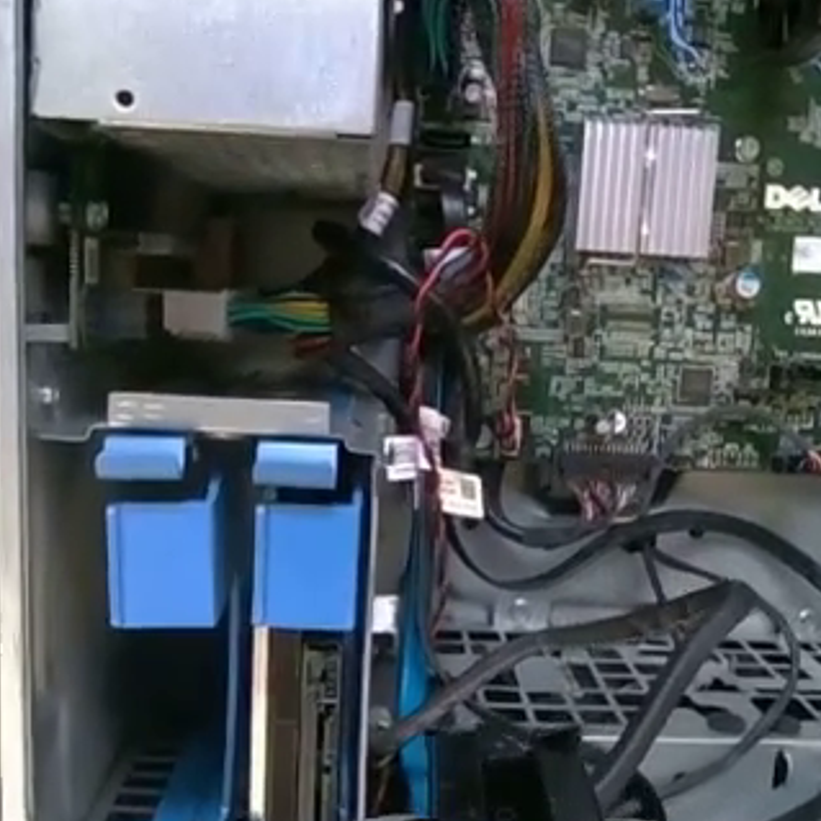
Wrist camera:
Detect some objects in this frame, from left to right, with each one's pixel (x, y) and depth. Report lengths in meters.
multicolored wire bundle: [292, 312], 0.271 m
black cable: [348, 366], 0.285 m
blue flat cable: [413, 647], 0.276 m
black cable: [549, 536], 0.342 m
silver heatsink: [647, 186], 0.325 m

